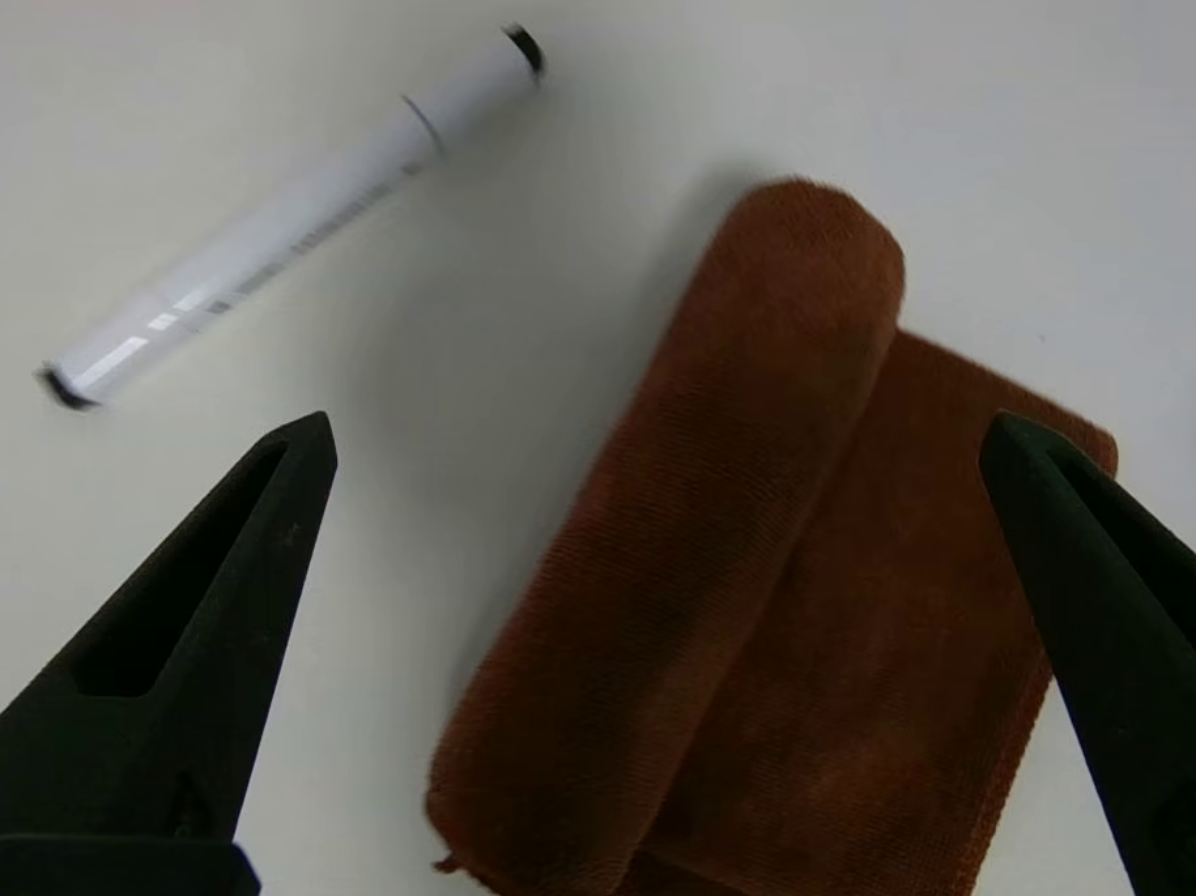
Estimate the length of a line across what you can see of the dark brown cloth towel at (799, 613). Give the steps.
Real span ≈ 11.8 cm
Endpoints: (579, 494), (1027, 738)
Span in the image = √((1027 − 579)² + (738 − 494)²) = 510 px
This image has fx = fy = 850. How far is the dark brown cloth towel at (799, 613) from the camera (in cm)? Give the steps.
Distance from the camera = focal length × real span ÷ span in the image = 850 × 11.8 ÷ 510 = 19.7 cm
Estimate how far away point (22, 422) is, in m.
0.216
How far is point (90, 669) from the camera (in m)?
0.080
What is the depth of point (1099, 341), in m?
0.243
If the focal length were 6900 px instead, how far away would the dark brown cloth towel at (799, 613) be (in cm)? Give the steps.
Distance from the camera = focal length × real span ÷ span in the image = 6900 × 11.8 ÷ 510 = 159.6 cm
